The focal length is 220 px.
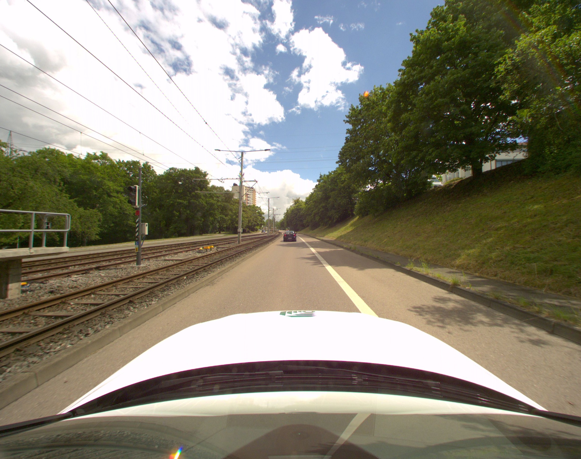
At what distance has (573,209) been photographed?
6.43m

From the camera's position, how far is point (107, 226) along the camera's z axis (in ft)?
144

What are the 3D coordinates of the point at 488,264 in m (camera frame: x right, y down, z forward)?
(5.62, 1.02, 6.28)

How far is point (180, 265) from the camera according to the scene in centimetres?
990

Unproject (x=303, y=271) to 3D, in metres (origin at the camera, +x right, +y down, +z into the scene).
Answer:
(0.33, 1.57, 7.95)

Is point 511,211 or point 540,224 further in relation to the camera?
point 511,211

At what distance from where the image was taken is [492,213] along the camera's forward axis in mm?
9236

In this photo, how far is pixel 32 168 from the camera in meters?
19.8

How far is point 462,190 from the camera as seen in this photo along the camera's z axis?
15.6 metres

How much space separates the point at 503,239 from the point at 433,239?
128 inches

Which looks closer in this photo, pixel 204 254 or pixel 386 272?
pixel 386 272

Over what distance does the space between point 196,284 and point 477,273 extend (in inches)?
311

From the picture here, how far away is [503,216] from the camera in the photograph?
27.9 ft

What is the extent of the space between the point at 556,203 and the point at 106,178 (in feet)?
183

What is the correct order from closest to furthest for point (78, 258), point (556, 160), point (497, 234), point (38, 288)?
point (38, 288)
point (497, 234)
point (556, 160)
point (78, 258)

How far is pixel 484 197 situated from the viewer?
12.0 metres

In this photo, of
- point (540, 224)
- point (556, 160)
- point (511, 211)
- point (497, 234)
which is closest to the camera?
point (540, 224)

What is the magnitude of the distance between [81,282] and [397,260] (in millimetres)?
10977

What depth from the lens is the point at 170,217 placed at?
64.4 meters

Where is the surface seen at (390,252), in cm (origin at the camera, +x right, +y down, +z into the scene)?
(528, 134, 1202)

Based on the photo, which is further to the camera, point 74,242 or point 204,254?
point 74,242

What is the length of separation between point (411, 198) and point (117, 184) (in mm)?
58261

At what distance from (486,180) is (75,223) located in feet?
120
